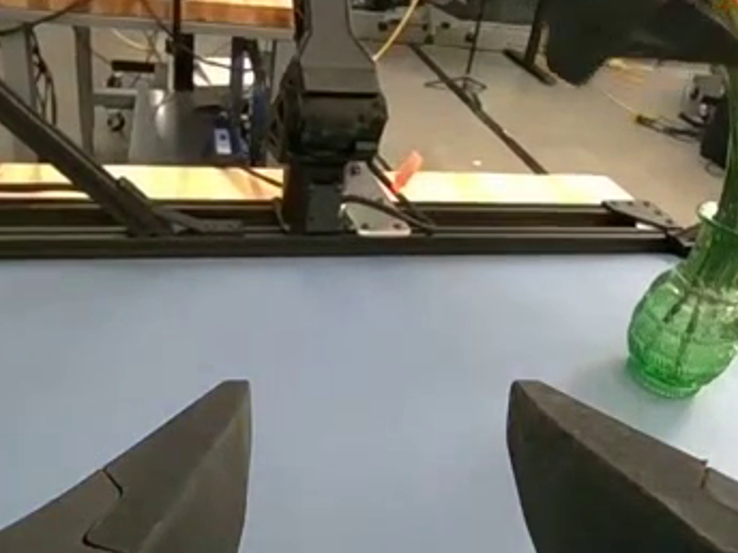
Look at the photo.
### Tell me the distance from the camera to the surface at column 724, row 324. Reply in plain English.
Looks like 47.5 cm.

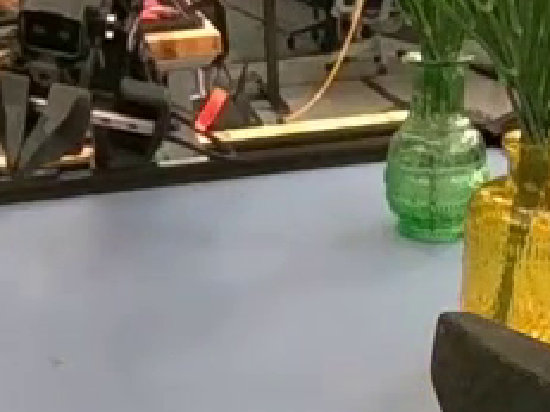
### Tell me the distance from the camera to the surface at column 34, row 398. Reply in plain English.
Looks like 40.0 cm.

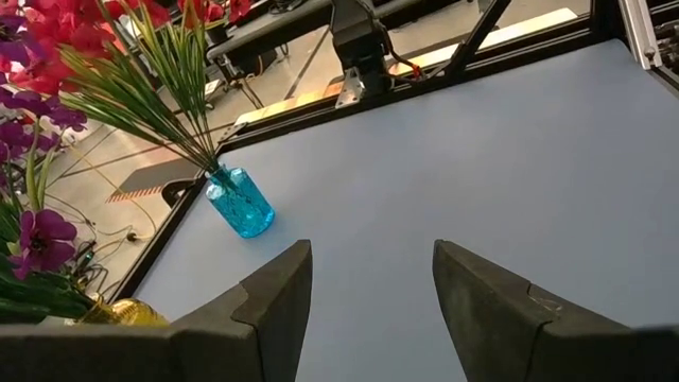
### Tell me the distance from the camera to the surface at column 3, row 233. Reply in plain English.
Looks like 24.0 cm.

